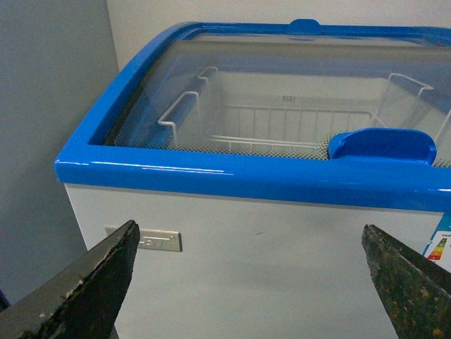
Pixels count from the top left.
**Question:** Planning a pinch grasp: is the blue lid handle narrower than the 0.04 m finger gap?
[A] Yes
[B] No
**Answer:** [A] Yes

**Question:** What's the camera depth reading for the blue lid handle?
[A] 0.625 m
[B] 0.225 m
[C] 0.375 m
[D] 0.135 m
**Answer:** [B] 0.225 m

